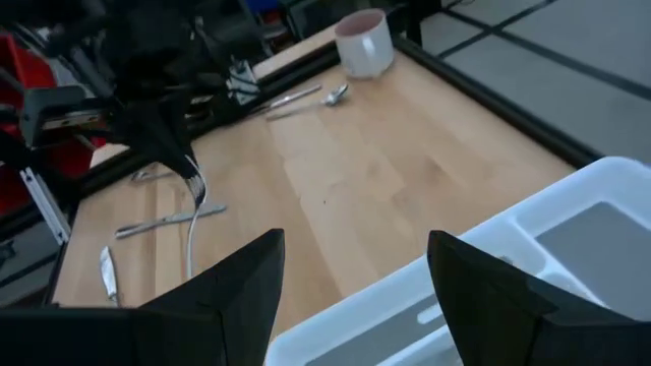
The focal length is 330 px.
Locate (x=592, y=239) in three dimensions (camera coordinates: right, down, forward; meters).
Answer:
(0.253, 0.052, 0.309)

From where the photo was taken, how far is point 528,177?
37.7 cm

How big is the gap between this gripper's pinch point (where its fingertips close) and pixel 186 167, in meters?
0.247

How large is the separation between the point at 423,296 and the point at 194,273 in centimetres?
30.6

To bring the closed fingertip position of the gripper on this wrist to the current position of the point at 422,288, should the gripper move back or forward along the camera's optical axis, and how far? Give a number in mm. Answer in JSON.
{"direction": "forward", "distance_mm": 215}

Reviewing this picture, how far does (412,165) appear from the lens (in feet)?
1.470

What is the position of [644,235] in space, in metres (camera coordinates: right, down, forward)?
(0.290, 0.046, 0.296)

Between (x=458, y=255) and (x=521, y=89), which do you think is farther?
(x=521, y=89)

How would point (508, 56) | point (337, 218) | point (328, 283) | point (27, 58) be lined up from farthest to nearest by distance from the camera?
point (508, 56), point (27, 58), point (337, 218), point (328, 283)

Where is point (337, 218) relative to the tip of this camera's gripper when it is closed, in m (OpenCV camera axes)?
(0.003, 0.026, 0.324)

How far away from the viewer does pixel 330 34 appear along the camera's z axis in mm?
798

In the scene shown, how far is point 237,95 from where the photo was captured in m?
0.688

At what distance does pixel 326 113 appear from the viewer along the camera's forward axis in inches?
23.38

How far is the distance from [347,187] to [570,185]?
0.254 metres

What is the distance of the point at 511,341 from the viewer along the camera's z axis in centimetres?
6.6

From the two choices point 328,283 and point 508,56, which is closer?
point 328,283

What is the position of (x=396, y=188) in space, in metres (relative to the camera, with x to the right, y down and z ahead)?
(0.091, 0.005, 0.432)

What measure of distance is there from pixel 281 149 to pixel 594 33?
6.904ft

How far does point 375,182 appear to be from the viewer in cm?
45.0

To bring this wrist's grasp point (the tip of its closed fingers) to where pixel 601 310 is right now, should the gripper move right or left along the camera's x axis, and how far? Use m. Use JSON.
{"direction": "right", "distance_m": 0.040}

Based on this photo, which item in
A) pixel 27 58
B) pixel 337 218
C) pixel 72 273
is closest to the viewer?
pixel 337 218

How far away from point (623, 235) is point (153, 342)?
0.398m

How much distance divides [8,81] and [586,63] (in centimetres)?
259.7

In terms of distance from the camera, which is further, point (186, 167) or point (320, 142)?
point (320, 142)

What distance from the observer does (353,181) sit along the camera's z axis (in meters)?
0.465

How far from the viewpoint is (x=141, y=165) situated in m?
0.681

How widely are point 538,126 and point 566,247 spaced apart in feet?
0.543
